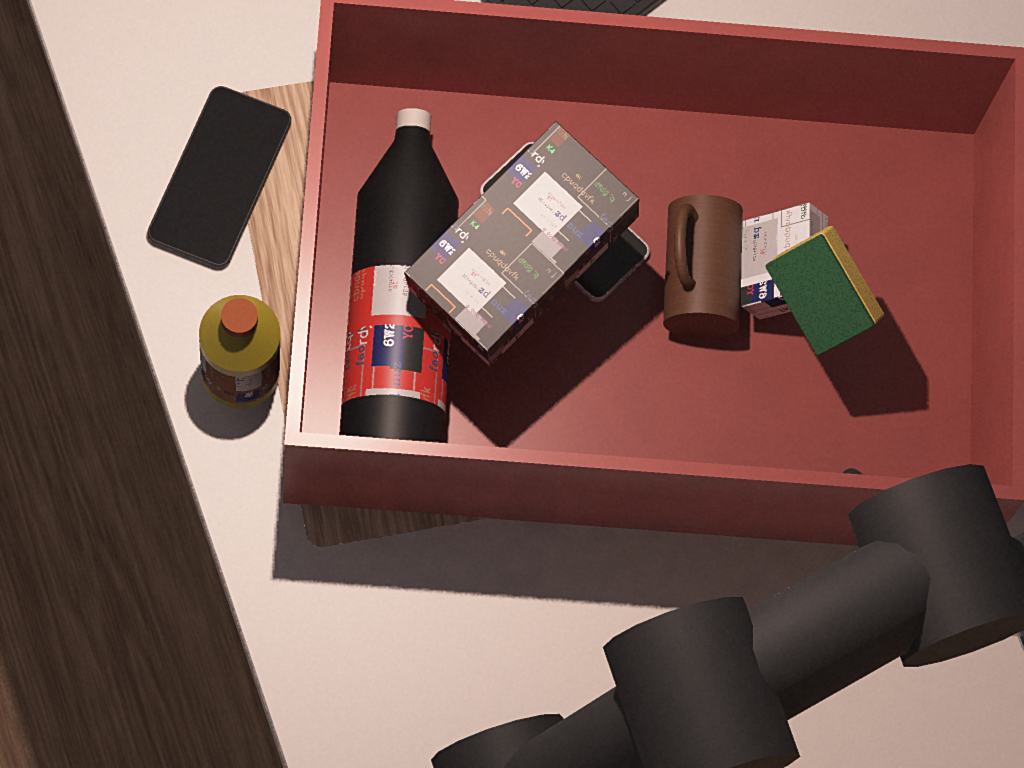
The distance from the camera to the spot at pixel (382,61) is 2.80 metres.
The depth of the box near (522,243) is 2.64 metres.
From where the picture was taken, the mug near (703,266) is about 2.75 metres away.
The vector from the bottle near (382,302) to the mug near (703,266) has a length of 0.28 metres.
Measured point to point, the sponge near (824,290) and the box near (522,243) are 0.26 metres apart.
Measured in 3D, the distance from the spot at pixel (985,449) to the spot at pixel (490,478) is 0.43 metres.
